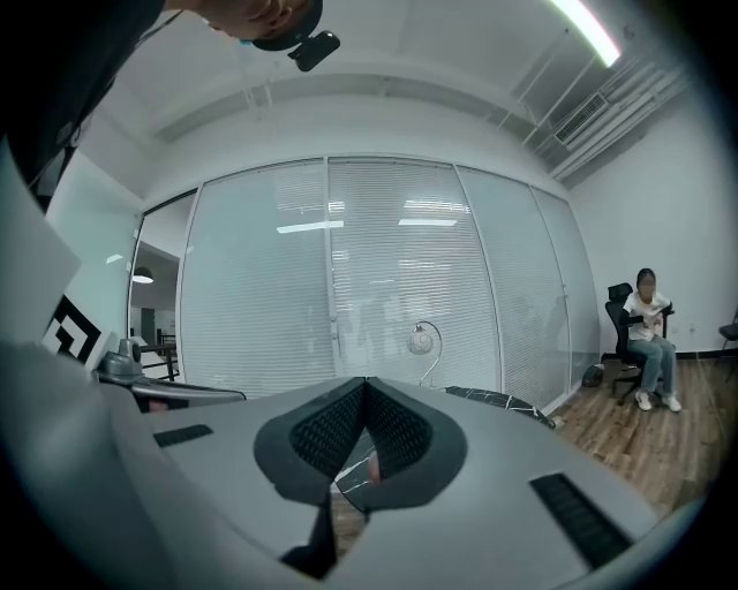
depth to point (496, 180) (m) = 1.326
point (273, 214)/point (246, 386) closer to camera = point (246, 386)
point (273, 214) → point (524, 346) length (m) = 2.060
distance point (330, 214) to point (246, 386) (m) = 1.203
